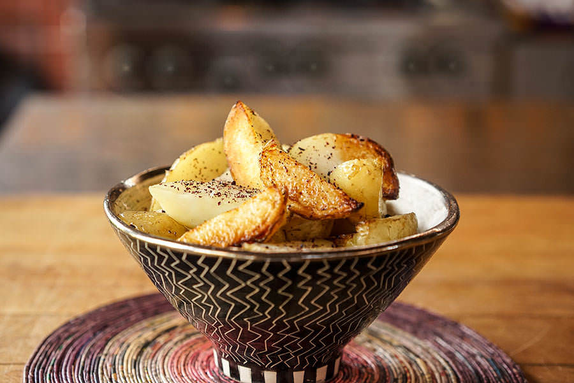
**Question:** To pick up the roasted potato wedge @ (342, 152), how wide is it across?
A) 2.9 cm B) 0.7 cm C) 1.4 cm D) 0.3 cm
**Answer:** A)

**Question:** Which is the bigger of the two objects in reality, the potato wedge @ (243, 222) or the round placemat @ (188, 355)?
A) the potato wedge B) the round placemat
**Answer:** B)

**Question:** Which is at a greater distance from the camera, the bowl rim or the round placemat @ (188, 355)?
A) the bowl rim B) the round placemat
**Answer:** B)

**Question:** Give me the depth of the potato wedge @ (243, 222).
A) 27.4 cm B) 14.6 cm C) 51.6 cm D) 96.9 cm
**Answer:** C)

**Question:** Distance from the round placemat @ (188, 355) to the bowl rim @ (282, 255)?
A) 15.4 cm B) 33.5 cm
**Answer:** A)

**Question:** Figure out the length of the bowl rim.
A) 27.7 cm B) 9.7 cm C) 46.8 cm D) 16.4 cm
**Answer:** D)

